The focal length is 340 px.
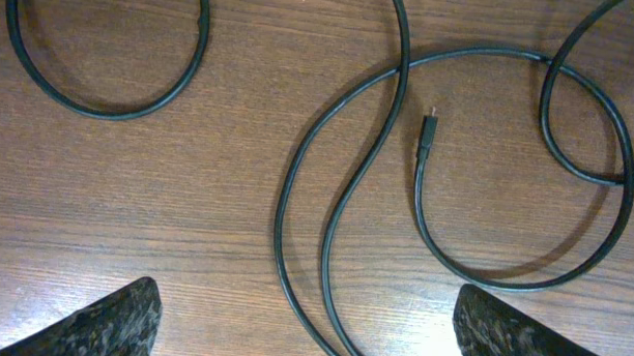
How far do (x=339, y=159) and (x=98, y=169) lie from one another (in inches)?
6.38

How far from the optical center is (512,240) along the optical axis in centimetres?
23.4

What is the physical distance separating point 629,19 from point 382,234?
0.725 ft

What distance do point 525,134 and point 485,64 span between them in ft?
0.180

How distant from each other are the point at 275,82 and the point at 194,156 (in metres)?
0.074

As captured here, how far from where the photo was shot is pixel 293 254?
9.07 inches

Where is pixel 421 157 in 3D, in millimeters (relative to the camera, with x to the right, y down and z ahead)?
(69, -13, 224)

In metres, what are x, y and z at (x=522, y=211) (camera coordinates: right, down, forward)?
(0.143, 0.023, 0.233)

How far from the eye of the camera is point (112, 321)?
0.071 metres

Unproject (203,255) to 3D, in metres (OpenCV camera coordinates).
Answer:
(-0.078, 0.053, 0.229)

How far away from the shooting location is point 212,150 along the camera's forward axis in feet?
0.739

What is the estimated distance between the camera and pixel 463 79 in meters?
0.227

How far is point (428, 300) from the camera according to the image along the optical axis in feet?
0.769

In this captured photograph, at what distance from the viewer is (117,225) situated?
226 mm

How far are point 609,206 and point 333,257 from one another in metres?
0.197

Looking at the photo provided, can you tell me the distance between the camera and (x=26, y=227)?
0.738 ft

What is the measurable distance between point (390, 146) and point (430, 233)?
2.61 inches

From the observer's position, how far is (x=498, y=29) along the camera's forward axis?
0.740 ft
